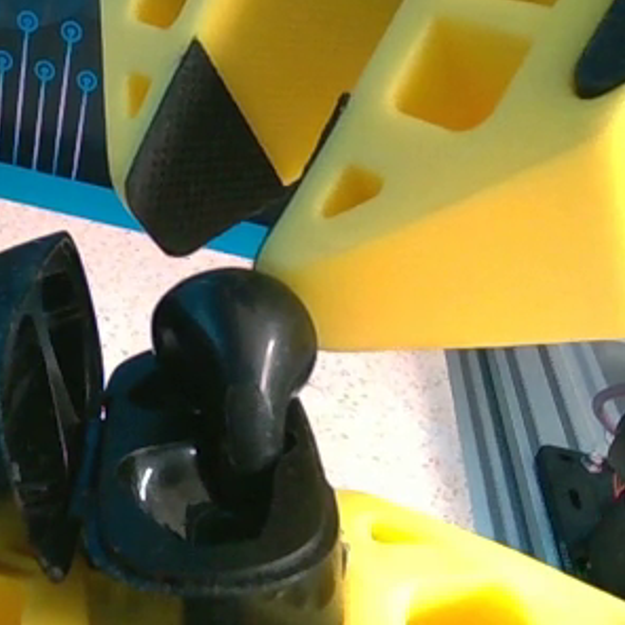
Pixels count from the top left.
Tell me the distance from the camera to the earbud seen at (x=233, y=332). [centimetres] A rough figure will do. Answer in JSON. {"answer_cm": 7}
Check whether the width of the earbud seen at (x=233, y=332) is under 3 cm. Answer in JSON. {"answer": true}
